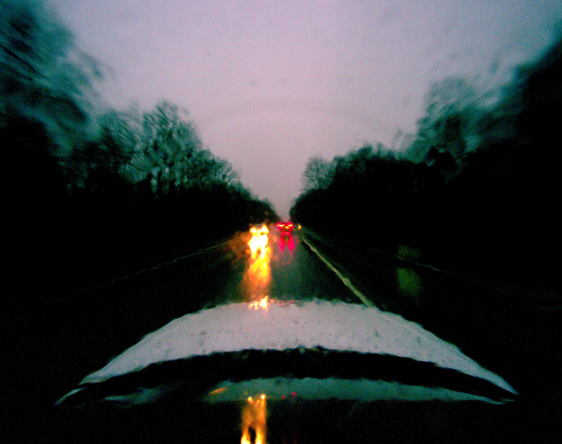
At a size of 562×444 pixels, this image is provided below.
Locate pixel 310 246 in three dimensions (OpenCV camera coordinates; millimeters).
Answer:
(1599, 1555, 13064)

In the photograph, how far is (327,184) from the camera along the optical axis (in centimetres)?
3762

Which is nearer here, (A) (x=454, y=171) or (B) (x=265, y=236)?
(A) (x=454, y=171)

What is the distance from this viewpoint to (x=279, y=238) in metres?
25.5

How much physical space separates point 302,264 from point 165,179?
2413cm

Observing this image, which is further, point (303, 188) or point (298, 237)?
point (303, 188)

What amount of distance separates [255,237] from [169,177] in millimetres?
12743

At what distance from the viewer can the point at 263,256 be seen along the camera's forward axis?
924cm

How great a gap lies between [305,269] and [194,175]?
22355mm

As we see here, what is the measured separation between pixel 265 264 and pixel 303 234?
713 inches

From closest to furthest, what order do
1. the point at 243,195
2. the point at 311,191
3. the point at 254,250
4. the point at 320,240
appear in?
the point at 254,250 → the point at 320,240 → the point at 243,195 → the point at 311,191

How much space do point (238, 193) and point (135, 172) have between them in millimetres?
31866

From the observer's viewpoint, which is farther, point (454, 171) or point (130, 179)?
point (130, 179)

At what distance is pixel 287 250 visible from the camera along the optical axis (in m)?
25.5

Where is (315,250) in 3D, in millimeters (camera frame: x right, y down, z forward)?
(1590, 1546, 11048)

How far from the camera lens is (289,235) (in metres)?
25.7

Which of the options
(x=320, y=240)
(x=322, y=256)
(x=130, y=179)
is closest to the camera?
(x=322, y=256)

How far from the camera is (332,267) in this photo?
693cm

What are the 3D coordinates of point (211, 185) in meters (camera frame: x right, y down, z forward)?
(-8.87, -4.24, 25.26)

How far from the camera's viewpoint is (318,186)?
157ft

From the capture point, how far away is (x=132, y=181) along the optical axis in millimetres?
13826

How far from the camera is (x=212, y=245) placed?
54.4 ft

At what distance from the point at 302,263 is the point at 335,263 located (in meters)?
1.27
